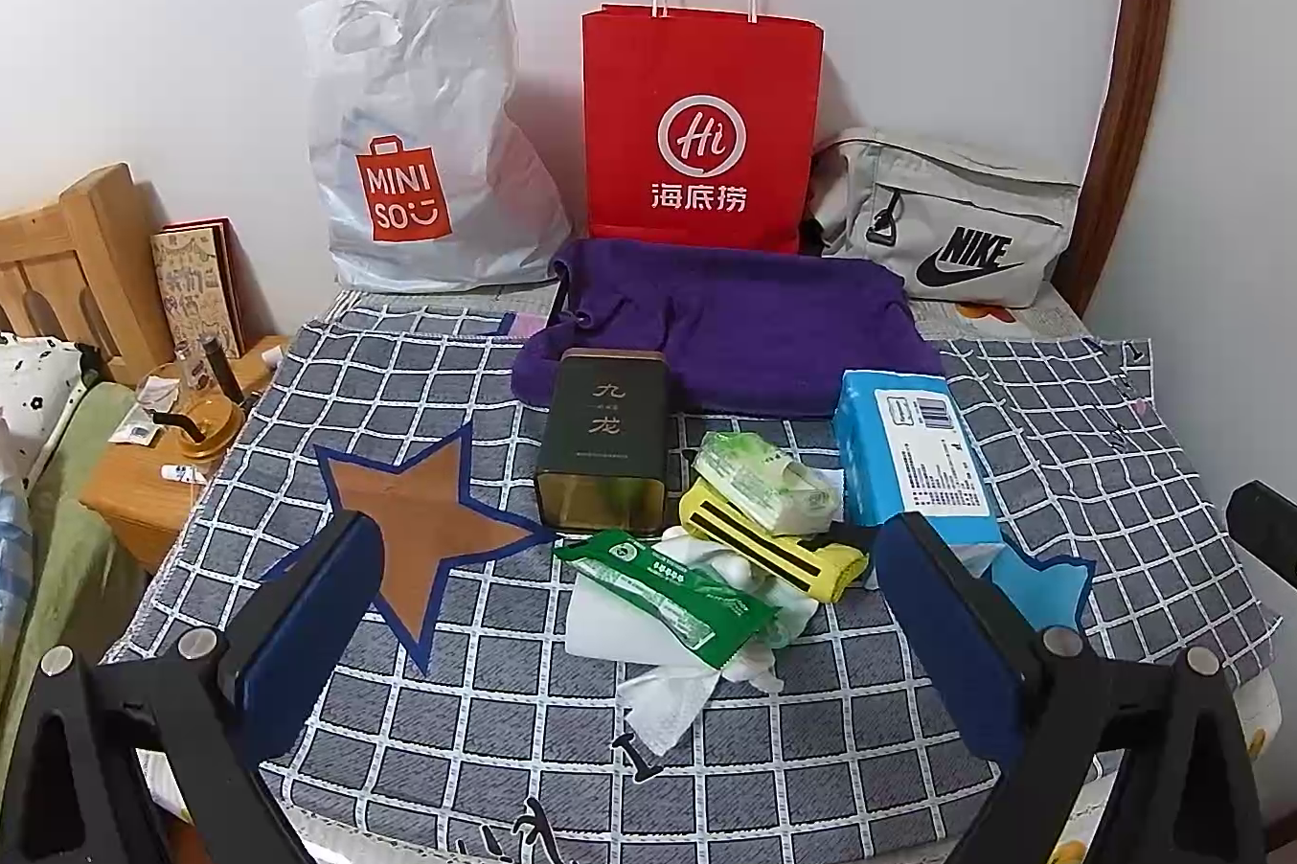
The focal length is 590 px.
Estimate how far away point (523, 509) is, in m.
0.386
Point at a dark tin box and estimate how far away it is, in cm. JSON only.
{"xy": [605, 441], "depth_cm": 35.7}
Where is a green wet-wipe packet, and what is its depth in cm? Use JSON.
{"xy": [666, 589], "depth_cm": 29.2}
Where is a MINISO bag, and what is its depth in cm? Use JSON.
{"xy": [421, 144], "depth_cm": 46.0}
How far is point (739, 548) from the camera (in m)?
0.299
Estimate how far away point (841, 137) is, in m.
0.577
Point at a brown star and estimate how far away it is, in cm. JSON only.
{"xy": [426, 527], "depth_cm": 36.9}
